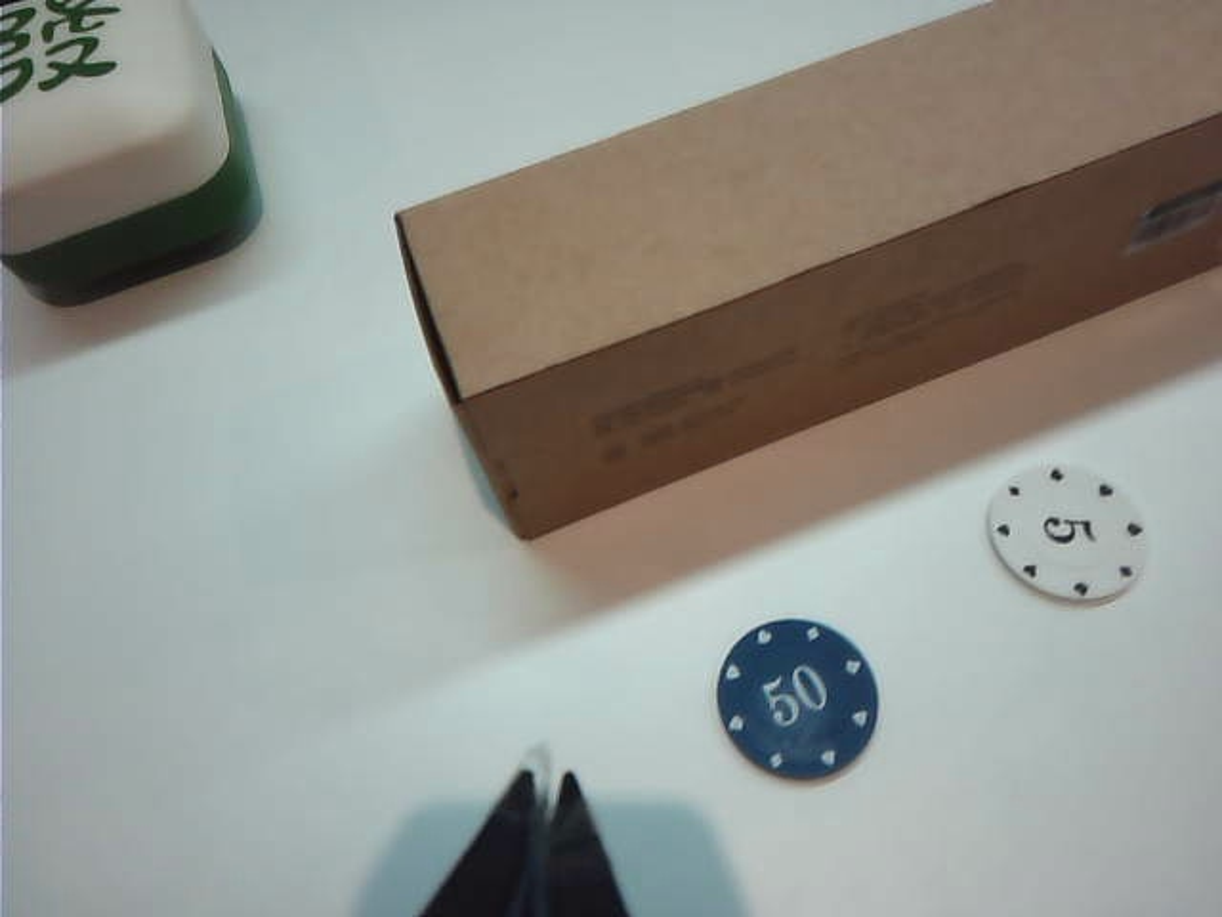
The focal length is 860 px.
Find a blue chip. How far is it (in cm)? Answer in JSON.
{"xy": [795, 686], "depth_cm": 21.3}
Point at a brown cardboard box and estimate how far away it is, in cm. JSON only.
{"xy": [673, 295], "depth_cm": 19.5}
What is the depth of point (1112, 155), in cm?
20.3
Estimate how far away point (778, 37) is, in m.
0.34
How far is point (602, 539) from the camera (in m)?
0.24
